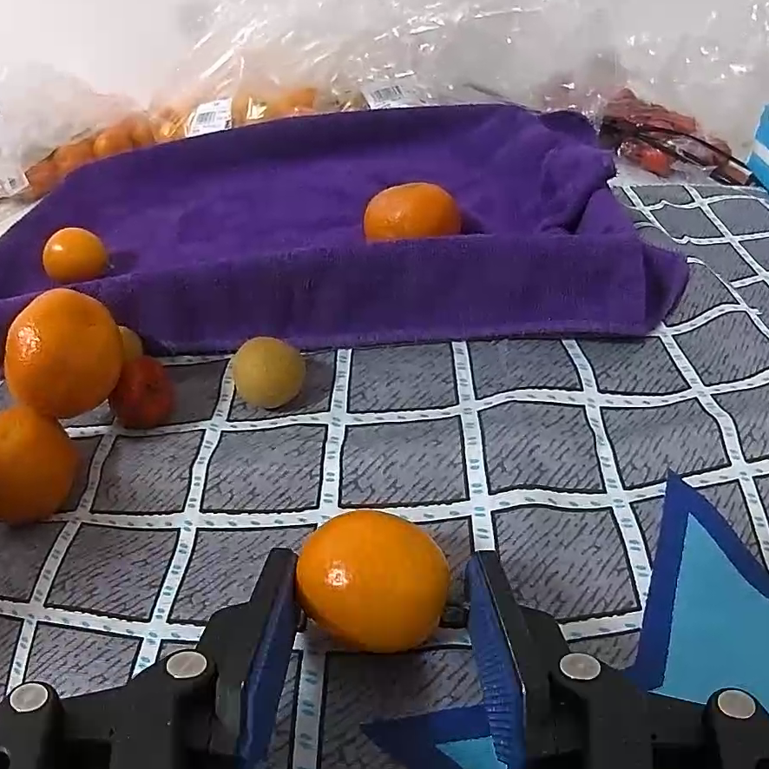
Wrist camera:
Query: Exceeds 1 cm in width: the yellow-green fruit? Return a boolean.
Result: True
Query: Compute the depth of the blue star in camera coordinates. A rough figure will do.
Result: 10 cm
Query: how far away is the blue star at (765,646) from the yellow-green fruit at (270,372)
A rough figure will do.
Result: 17 cm
Query: What distance is the yellow-green fruit from the camera at? A rough figure will do.
Result: 17 cm
